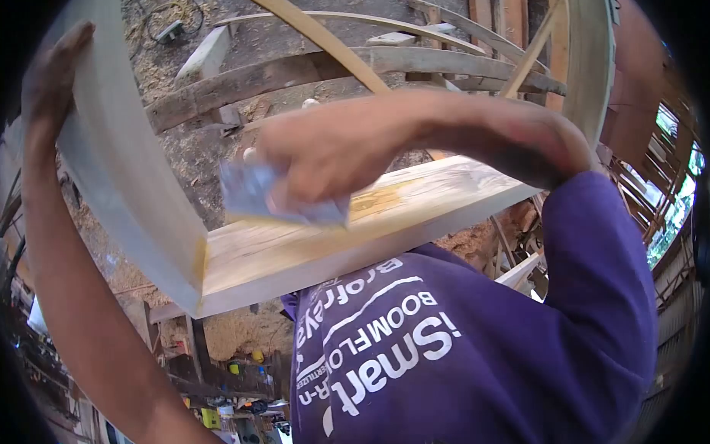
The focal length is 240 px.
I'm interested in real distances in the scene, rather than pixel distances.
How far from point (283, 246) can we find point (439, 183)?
0.814 feet

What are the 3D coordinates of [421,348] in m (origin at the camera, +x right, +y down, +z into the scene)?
(0.053, 0.101, 0.164)

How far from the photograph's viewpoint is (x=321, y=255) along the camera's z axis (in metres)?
0.28

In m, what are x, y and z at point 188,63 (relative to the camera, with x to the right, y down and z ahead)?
(-0.272, -0.265, 0.247)

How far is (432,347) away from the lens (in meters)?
0.16

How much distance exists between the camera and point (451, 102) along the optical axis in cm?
12.1

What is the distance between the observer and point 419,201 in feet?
1.05

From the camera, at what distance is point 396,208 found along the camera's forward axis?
312mm

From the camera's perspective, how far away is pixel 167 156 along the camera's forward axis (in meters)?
0.86

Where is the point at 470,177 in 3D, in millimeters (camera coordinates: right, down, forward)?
(192, -75, 355)

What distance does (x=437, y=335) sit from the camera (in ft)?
0.54

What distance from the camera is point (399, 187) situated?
0.35 meters

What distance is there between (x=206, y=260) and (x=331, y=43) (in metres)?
0.34

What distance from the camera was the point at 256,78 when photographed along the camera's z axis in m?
0.25
